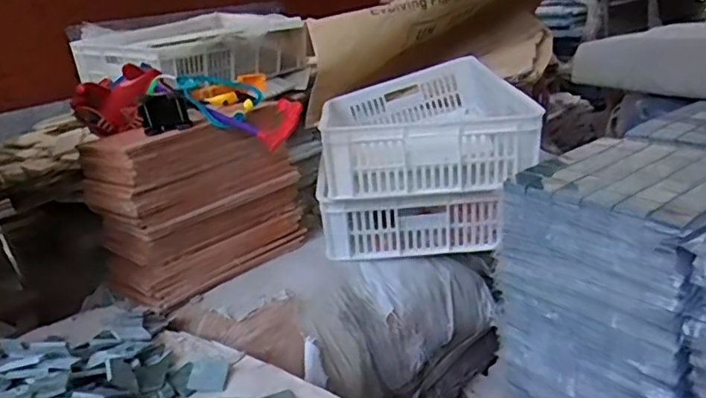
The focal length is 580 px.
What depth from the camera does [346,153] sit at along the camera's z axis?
109.0 centimetres

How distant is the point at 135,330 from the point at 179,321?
0.130 metres

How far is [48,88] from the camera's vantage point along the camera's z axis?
234.3cm

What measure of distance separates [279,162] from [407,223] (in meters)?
0.291

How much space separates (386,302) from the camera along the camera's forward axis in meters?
1.149

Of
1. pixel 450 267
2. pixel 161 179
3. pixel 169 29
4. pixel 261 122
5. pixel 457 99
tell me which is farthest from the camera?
pixel 169 29

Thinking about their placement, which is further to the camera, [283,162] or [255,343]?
[283,162]

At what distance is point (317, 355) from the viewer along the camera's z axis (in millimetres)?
1010

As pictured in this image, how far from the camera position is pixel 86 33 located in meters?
1.556

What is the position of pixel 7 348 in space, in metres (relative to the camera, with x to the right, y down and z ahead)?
(-0.552, 0.239, 0.926)

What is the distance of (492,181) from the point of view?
1135 mm

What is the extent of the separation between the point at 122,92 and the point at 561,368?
39.91 inches

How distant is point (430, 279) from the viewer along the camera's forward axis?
3.965 ft

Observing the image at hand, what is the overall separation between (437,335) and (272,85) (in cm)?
95.6

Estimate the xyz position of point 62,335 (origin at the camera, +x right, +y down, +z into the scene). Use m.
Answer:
(-0.514, 0.241, 1.025)

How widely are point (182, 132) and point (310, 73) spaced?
0.861m

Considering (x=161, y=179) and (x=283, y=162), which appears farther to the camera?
(x=283, y=162)

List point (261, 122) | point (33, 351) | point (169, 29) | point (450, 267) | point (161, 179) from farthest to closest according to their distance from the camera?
point (169, 29) → point (450, 267) → point (261, 122) → point (161, 179) → point (33, 351)

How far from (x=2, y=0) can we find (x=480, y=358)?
6.844 feet

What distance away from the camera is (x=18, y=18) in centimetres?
218.7

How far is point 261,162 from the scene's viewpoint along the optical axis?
3.717 feet

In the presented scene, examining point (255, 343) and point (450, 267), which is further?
point (450, 267)

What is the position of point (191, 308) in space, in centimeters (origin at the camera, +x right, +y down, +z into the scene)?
(-30.3, 20.5, 108.2)
